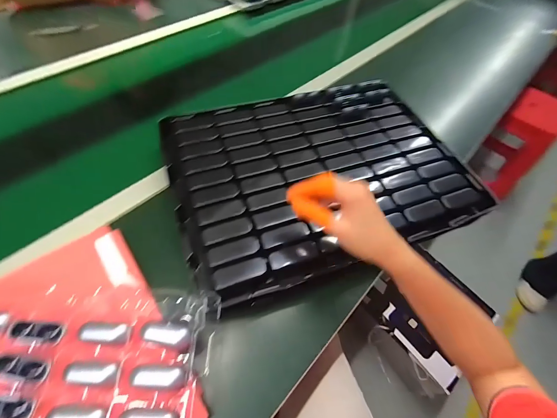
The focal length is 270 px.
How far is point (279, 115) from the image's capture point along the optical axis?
0.505 metres

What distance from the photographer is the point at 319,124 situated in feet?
1.628

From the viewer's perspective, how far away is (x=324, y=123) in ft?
1.638

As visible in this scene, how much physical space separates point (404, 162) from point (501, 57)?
96.75 inches

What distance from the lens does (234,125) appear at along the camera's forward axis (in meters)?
0.482

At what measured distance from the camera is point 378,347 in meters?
1.002

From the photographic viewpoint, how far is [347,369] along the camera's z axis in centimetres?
53.3

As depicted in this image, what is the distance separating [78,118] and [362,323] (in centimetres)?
108.9

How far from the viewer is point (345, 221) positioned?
28.1 centimetres

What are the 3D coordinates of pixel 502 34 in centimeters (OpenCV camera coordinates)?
(161.2, -125.6, 195.1)

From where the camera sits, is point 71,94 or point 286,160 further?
point 71,94

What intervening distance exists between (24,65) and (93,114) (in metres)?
0.178

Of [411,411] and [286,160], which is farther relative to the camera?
[411,411]

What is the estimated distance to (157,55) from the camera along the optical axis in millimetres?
770

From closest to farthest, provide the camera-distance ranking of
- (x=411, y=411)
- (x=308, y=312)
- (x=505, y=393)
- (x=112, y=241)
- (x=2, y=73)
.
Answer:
(x=505, y=393)
(x=112, y=241)
(x=308, y=312)
(x=2, y=73)
(x=411, y=411)

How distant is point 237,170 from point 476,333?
368 mm

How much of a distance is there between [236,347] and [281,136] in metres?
0.335

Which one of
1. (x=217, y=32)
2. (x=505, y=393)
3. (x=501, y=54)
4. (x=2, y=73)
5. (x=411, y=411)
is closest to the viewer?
(x=505, y=393)

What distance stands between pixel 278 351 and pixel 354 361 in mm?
796

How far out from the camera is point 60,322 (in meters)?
0.298

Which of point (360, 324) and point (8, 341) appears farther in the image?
point (360, 324)

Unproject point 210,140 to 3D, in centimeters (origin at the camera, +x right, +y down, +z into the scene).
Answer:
(-11.4, -11.4, 45.3)

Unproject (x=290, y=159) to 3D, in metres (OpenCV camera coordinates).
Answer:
(0.019, -0.081, 0.443)
